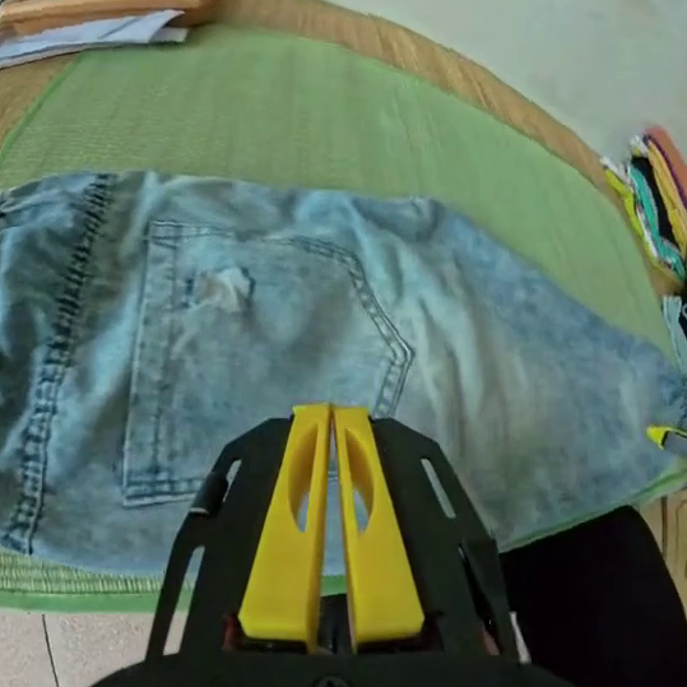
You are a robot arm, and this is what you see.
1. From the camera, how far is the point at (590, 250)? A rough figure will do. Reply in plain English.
578 mm, roughly.
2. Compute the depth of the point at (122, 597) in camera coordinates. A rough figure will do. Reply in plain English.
Around 150 mm.
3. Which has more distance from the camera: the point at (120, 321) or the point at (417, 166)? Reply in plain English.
The point at (417, 166).
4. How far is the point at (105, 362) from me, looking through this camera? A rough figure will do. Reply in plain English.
It's about 183 mm away.
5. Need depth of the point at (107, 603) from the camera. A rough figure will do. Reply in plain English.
Looks like 145 mm.
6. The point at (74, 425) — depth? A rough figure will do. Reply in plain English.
Maybe 162 mm.
